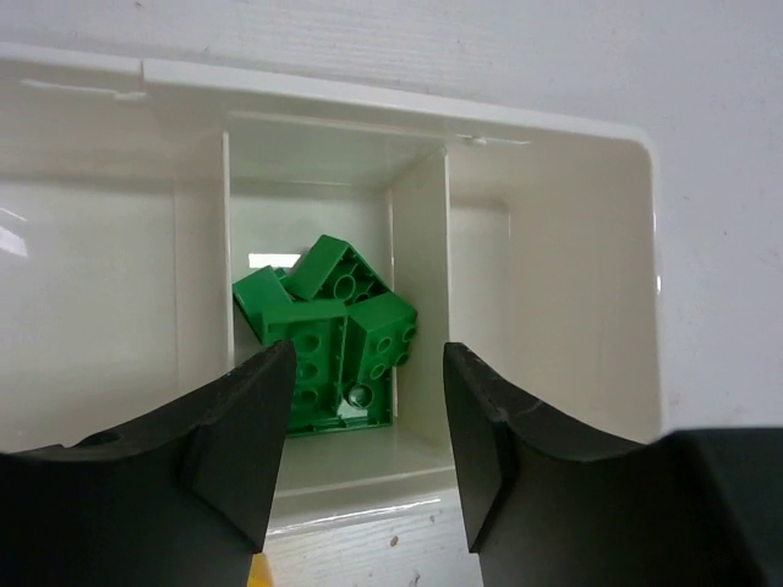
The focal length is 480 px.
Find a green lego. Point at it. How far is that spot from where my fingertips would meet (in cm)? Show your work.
Where the fingertips would meet: at (375, 352), depth: about 14.9 cm
Green lego: at (333, 272), depth: about 21.2 cm
Ahead = object depth - fingertip depth = 21.2 - 14.9 = 6.3 cm
Right of the fingertips: about -2.1 cm
Down from the fingertips: about -2.9 cm
Total distance = sqrt(ahead^2 + right^2 + down^2) = sqrt(6.3^2 + (-2.1)^2 + (-2.9)^2) = 7.2 cm
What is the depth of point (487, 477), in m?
0.093
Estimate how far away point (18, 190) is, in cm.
19.9
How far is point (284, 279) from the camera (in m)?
0.208
